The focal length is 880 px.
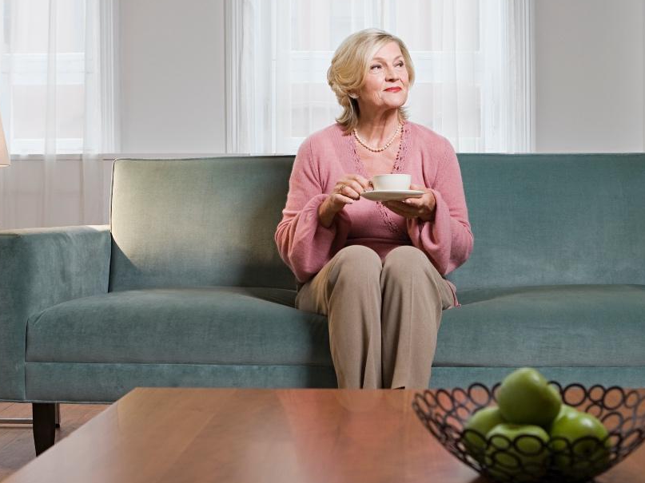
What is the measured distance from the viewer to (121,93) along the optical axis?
4348mm

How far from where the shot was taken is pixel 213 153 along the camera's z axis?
4337mm

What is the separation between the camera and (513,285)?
8.25 ft

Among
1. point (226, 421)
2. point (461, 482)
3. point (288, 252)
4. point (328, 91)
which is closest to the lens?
point (461, 482)

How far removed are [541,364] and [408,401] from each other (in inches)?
32.9

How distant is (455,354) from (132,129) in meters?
2.77

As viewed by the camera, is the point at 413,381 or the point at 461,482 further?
the point at 413,381

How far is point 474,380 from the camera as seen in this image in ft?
6.53

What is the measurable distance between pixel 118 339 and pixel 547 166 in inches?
53.4

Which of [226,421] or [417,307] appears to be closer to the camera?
[226,421]

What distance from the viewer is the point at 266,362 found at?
6.80ft

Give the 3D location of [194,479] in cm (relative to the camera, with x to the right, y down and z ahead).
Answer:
(-14, 25, 94)

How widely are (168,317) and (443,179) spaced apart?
0.80 m

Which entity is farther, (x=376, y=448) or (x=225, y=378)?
(x=225, y=378)

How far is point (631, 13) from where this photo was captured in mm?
4171

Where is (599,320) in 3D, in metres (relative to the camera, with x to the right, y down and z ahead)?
(0.64, 0.18, 2.00)

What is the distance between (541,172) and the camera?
2.61 m

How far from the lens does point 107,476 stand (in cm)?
97

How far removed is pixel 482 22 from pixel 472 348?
2591 mm

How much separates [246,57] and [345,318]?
2.64 m

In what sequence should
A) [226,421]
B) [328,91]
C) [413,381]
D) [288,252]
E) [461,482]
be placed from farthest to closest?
[328,91], [288,252], [413,381], [226,421], [461,482]

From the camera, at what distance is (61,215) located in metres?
4.35

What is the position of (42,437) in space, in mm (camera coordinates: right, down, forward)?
(-701, 493, 2236)
